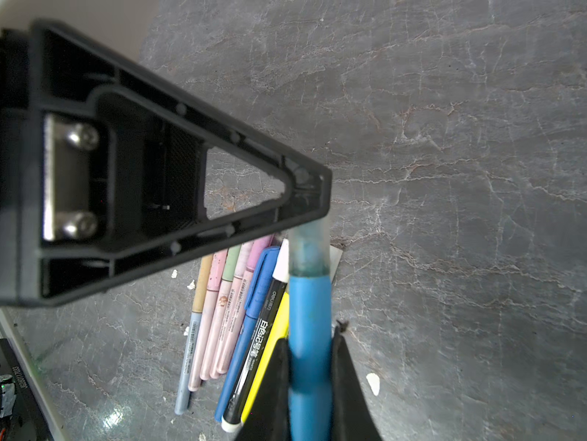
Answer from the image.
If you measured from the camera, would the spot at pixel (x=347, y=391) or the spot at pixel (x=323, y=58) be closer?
spot at pixel (x=347, y=391)
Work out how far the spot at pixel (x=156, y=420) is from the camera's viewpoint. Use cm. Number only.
24.9
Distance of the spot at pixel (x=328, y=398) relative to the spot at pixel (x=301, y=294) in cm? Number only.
3.1
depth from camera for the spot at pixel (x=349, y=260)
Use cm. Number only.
19.4
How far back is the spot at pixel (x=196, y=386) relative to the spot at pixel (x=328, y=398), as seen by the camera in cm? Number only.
14.7
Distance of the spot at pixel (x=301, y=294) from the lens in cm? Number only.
8.5
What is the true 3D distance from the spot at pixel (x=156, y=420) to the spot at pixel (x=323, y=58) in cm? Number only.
36.8
